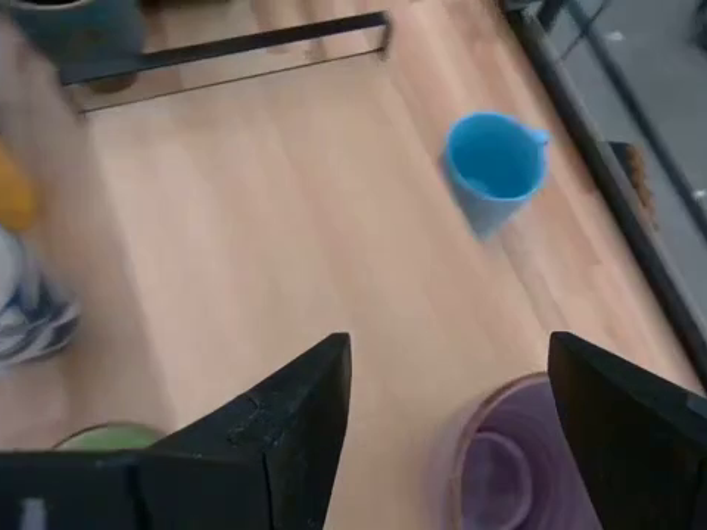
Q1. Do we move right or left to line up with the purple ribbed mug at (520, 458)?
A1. It's right for the purple ribbed mug at (520, 458).

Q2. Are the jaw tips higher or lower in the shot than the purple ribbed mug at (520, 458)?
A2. In the shot, the jaw tips appear higher than the purple ribbed mug at (520, 458).

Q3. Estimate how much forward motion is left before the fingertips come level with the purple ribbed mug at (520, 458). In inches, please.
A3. Still 4.3 in.

